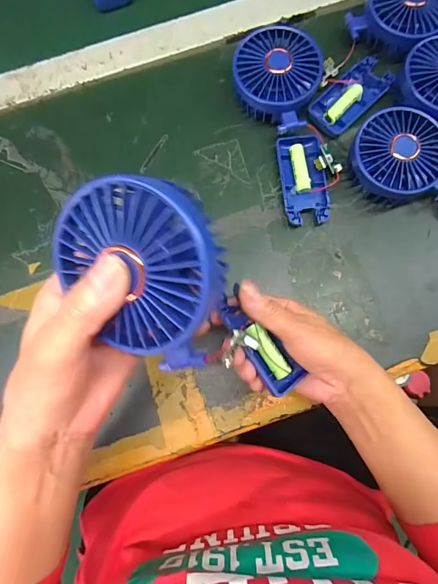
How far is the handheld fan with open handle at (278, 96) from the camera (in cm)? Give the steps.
Endpoints: (269, 25), (301, 225)
True size ≈ 20.4 cm
Size in pixels = √((301 - 269)² + (225 - 25)²) = 203 px
Focal length ≈ 360 px
Distance = focal length · true size / size in pixels = 360 · 20.4 / 203 = 36.2 cm
